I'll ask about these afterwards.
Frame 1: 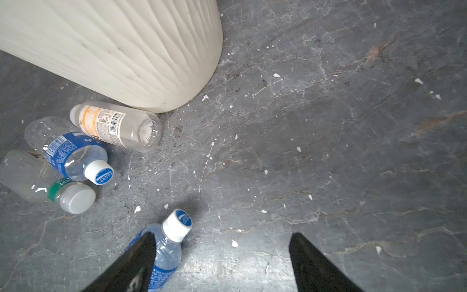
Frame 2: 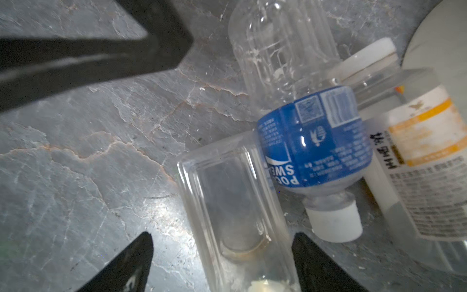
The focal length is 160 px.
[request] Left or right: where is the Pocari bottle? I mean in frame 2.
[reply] right
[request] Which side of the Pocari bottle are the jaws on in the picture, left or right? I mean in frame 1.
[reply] right
